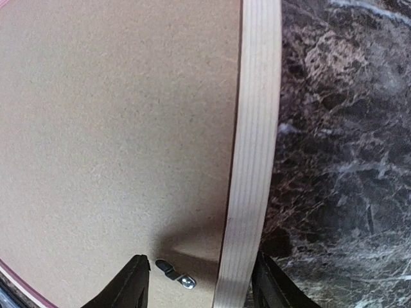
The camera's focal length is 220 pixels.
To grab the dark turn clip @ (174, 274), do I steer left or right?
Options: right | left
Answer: left
